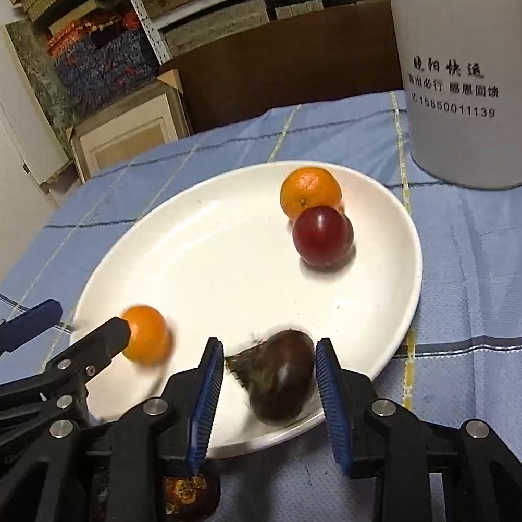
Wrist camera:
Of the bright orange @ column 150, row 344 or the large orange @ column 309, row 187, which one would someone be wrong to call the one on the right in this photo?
The bright orange.

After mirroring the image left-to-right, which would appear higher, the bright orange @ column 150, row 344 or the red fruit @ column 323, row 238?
The red fruit.

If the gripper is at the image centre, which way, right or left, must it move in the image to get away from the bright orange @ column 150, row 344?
Right.

